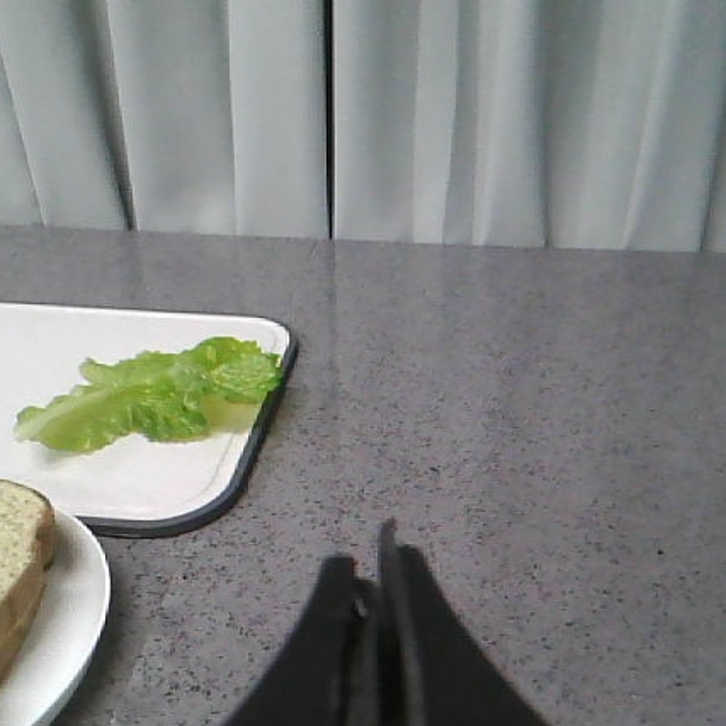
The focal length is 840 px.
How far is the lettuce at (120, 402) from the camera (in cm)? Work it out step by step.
Actual size ≈ 15.1 cm
Opposite edges: (18, 420), (279, 375)
Apparent size = sqrt((279 - 18)^2 + (420 - 375)^2) = 265 px
Distance = focal length * actual size / apparent size = 840 * 15.1 / 265 = 47.9 cm
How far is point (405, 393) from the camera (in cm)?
55.1
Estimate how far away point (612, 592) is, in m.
0.396
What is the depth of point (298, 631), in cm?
9.1
